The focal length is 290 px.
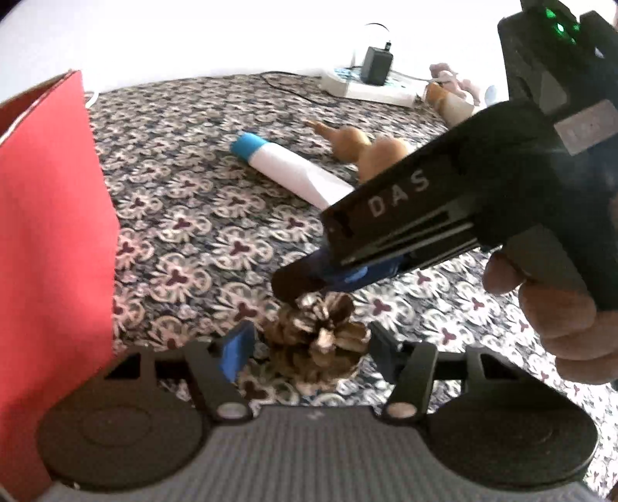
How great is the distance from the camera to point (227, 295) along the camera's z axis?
6.78 inches

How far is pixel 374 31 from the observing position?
45.2cm

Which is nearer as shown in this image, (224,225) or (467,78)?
(224,225)

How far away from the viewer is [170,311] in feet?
0.514

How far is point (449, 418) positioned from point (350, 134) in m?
0.267

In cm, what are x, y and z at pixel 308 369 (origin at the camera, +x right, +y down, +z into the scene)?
(-0.5, 5.2, 12.8)

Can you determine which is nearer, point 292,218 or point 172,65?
point 292,218

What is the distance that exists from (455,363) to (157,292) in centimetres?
16.9

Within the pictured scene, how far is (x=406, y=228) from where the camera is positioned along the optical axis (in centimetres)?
8.1

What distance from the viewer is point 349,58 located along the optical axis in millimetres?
494

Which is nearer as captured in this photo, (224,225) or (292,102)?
(224,225)

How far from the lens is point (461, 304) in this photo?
0.665 ft

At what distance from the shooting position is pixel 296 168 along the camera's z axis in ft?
0.772

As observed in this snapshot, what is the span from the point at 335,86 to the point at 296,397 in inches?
17.88

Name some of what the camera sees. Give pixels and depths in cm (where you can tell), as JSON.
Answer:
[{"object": "red paper box", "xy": [50, 232]}, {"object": "patterned cloth", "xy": [193, 232], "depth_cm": 19.9}, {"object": "tan gourd", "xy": [370, 151], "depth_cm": 23.4}, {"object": "white power strip", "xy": [367, 87], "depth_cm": 41.7}, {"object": "black charger", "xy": [376, 64], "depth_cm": 38.3}, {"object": "pine cone", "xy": [316, 340], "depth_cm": 12.6}]

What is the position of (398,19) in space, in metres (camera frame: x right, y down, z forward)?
(0.165, -0.500, 0.433)

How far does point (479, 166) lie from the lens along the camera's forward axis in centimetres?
6.3

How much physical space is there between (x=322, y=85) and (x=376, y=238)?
0.465 m
